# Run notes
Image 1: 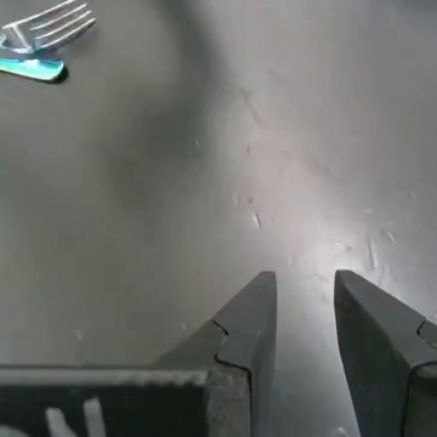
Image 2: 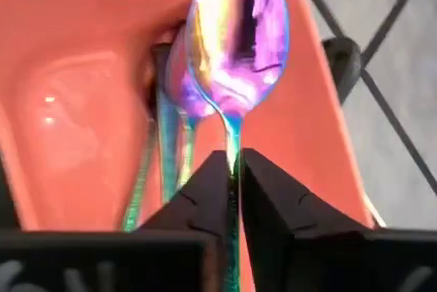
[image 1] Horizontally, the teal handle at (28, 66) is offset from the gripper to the left.
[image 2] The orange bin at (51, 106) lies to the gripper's left.
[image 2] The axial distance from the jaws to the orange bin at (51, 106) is 6.4 centimetres.
